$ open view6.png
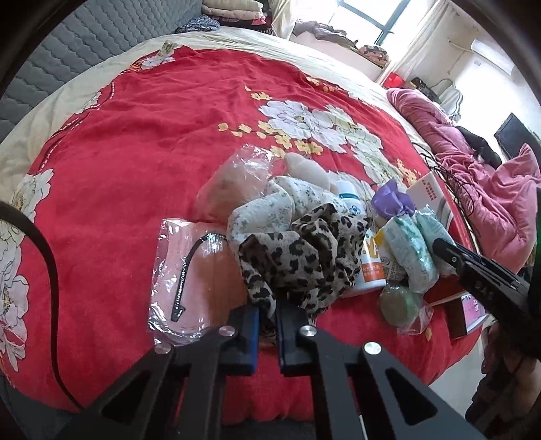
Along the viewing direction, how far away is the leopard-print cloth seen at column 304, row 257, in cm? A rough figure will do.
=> Approximately 10 centimetres.
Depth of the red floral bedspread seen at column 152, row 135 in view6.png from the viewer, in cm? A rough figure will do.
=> Approximately 20 centimetres.
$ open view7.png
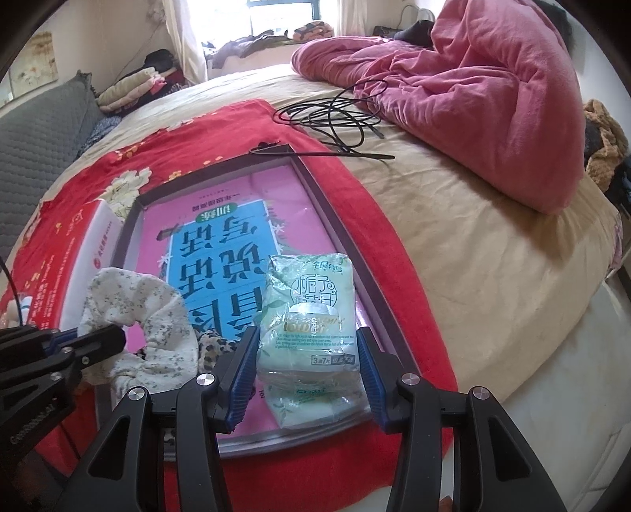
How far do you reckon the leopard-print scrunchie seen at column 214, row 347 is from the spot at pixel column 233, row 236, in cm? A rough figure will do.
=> Approximately 12 centimetres.
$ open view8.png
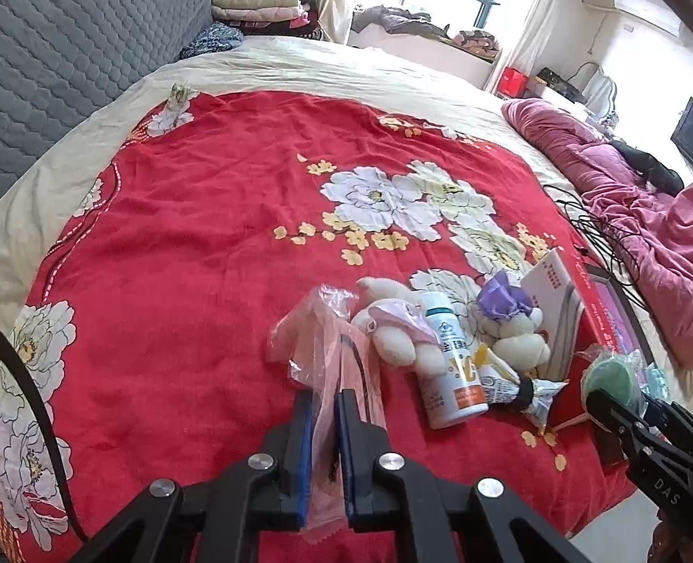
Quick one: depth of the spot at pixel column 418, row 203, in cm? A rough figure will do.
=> Approximately 44 centimetres.
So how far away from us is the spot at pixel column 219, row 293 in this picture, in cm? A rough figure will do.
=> Approximately 26 centimetres.
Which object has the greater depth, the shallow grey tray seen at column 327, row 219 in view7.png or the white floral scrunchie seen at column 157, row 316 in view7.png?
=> The shallow grey tray.
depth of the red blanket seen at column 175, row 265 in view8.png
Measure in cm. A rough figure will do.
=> Approximately 27 centimetres.
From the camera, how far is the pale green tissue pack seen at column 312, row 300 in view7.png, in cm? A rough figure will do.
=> Approximately 12 centimetres.
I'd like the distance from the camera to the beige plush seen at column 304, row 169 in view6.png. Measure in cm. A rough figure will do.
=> Approximately 17 centimetres.
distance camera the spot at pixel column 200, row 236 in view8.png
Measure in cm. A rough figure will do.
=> Approximately 30 centimetres.
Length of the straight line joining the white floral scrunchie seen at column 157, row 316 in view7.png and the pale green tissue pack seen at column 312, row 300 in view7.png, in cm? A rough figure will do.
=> Approximately 10 centimetres.
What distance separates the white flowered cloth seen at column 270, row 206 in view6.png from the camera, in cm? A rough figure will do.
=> Approximately 11 centimetres.
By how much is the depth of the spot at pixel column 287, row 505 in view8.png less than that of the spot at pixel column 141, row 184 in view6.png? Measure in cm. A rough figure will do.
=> 10 centimetres.
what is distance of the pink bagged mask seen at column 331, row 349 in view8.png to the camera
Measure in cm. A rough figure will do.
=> Approximately 13 centimetres.
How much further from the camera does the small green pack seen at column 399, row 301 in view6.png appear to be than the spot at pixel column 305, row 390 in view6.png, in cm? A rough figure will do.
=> Approximately 3 centimetres.
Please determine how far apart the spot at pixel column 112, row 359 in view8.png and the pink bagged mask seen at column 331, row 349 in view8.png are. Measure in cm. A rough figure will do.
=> Approximately 19 centimetres.
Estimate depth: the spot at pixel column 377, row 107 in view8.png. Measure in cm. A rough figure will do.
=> Approximately 70 centimetres.
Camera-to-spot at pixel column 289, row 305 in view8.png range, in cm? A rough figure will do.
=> Approximately 27 centimetres.
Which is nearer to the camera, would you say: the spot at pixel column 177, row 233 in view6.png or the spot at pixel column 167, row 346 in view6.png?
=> The spot at pixel column 167, row 346 in view6.png.
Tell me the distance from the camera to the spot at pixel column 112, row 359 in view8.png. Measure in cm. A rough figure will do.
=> Approximately 19 centimetres.
